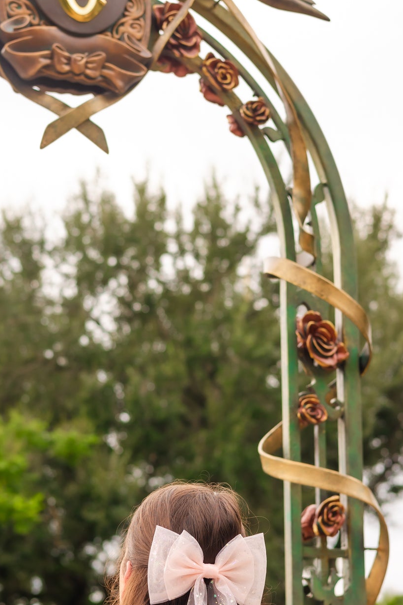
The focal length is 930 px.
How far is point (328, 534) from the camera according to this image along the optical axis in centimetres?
231

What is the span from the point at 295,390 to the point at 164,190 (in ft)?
28.7

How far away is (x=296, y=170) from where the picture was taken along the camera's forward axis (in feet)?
8.18

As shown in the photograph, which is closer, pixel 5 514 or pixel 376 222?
pixel 5 514

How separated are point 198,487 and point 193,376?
918 centimetres

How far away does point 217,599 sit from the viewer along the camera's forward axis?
49.5 inches

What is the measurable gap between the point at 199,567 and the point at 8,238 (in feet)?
32.4

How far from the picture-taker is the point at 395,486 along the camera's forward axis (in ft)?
36.2

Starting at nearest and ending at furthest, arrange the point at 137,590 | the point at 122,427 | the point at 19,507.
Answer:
the point at 137,590 → the point at 19,507 → the point at 122,427

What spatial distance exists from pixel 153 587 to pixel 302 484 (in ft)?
3.78

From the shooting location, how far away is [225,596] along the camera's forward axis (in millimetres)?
1247

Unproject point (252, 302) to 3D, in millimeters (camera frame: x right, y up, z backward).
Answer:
(598, -7, -10960)

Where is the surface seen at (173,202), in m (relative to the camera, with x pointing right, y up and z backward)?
(-0.33, 1.17, -11.07)

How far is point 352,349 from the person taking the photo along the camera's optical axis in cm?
247

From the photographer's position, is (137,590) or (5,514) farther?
(5,514)

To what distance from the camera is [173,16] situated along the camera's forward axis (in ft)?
8.05

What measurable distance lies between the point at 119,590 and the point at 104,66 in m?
1.41

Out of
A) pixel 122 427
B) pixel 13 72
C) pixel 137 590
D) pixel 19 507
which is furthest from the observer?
pixel 122 427

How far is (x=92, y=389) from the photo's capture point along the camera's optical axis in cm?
1013

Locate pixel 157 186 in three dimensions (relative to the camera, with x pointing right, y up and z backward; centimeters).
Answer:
(-52, 135, -1101)

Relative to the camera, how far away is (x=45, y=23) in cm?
229

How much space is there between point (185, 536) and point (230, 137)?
30.9 feet

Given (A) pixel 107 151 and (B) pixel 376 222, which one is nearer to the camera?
(A) pixel 107 151
